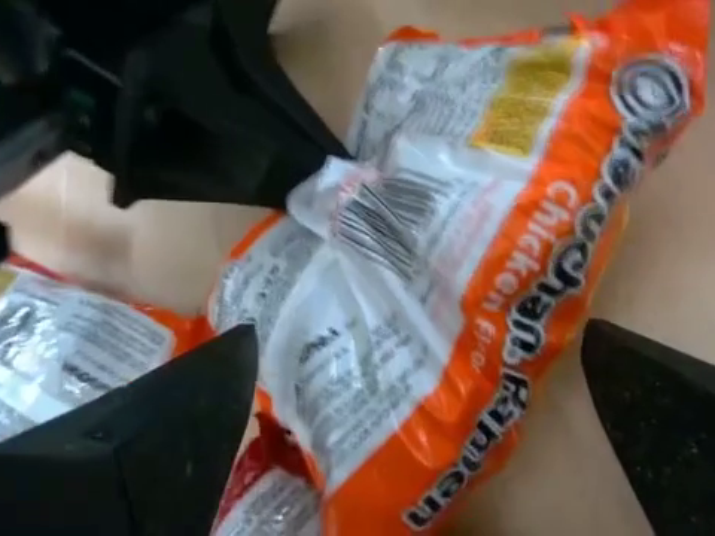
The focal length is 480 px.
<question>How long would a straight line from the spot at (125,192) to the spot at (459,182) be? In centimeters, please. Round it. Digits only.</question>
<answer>11</answer>
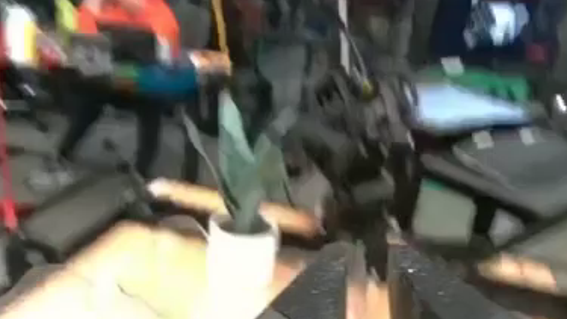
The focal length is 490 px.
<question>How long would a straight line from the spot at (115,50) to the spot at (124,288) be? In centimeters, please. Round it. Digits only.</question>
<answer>194</answer>
